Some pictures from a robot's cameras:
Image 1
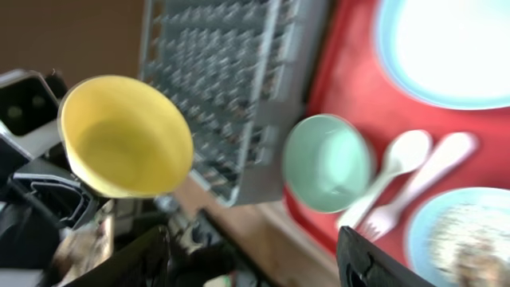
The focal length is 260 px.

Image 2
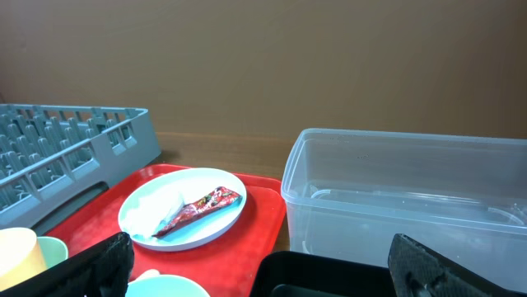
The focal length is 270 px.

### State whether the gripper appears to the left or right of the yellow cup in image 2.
right

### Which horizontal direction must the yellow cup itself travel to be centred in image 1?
right

